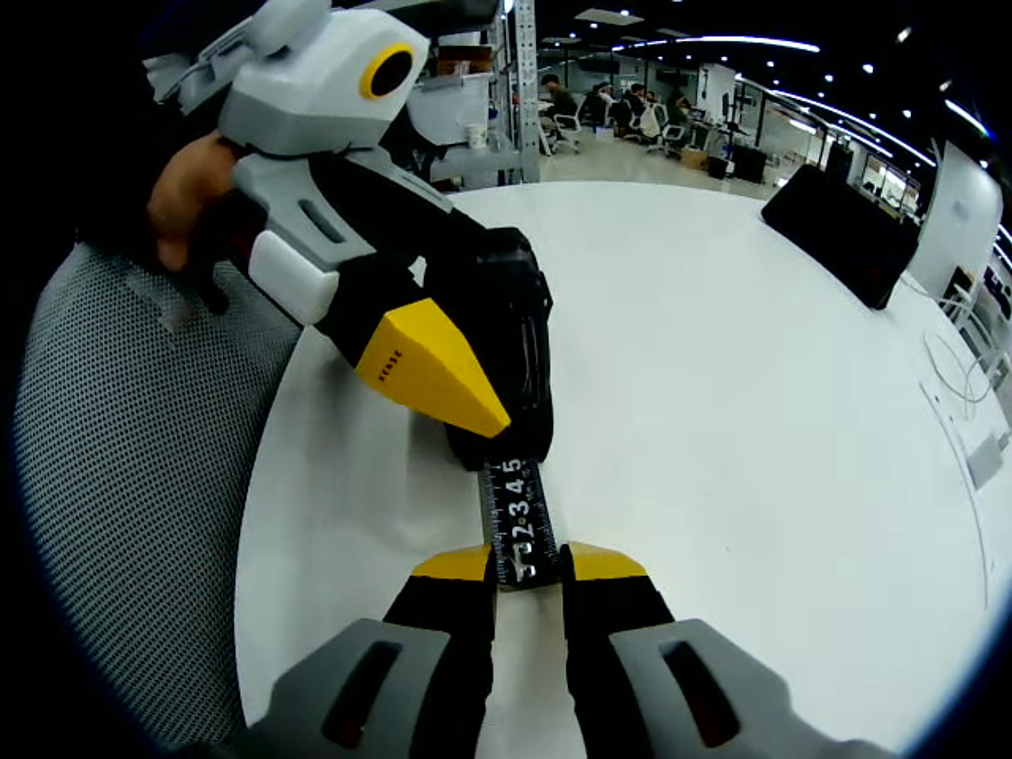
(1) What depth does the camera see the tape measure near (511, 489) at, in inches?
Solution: Approximately 5.1 in
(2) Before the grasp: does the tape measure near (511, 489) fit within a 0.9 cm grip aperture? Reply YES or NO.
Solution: NO
